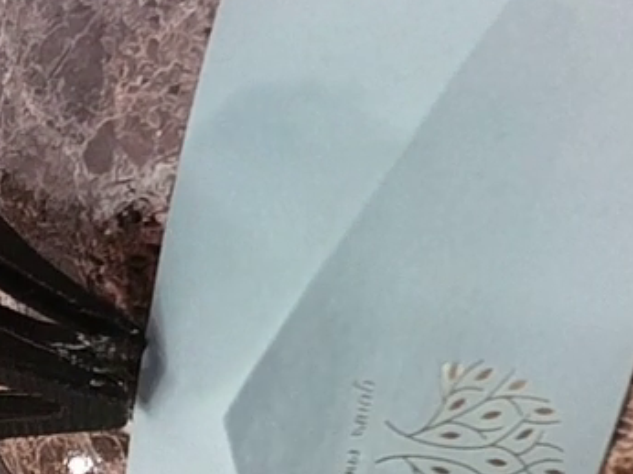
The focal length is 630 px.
Give the depth of the spot at pixel 390,301 relative to the camera. Answer: roughly 11.2 cm
How far is the spot at pixel 483,363 from me, looking through this camera? Answer: roughly 10.0 cm
What's the depth of the spot at pixel 454,17 in this frame? Answer: roughly 10.7 cm
What is the distance between the camera and the spot at pixel 493,288? Answer: roughly 10.0 cm
Please give distance of the spot at pixel 68,59 from the spot at pixel 390,301. Answer: roughly 14.8 cm
Depth of the spot at pixel 68,59 minus depth of the spot at pixel 344,379? Answer: roughly 8.1 cm
Less than 20 cm from the camera: is that where the spot at pixel 374,125 is? Answer: yes
